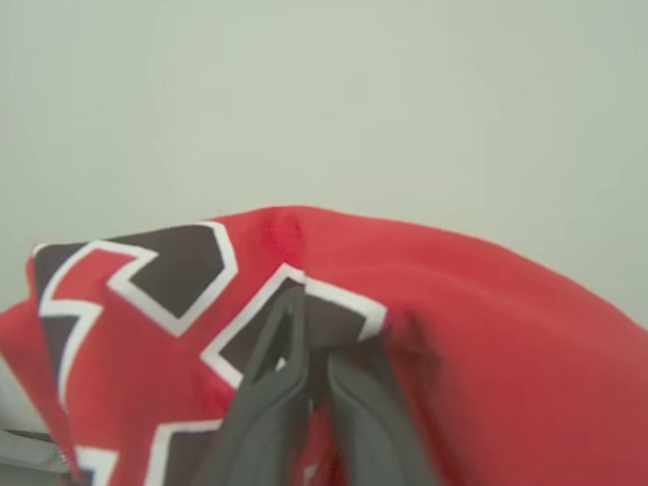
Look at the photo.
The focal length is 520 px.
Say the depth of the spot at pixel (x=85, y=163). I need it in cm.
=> approximately 60.1 centimetres
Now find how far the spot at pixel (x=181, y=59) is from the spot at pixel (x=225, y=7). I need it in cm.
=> approximately 6.9 centimetres
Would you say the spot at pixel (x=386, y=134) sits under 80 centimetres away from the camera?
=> yes
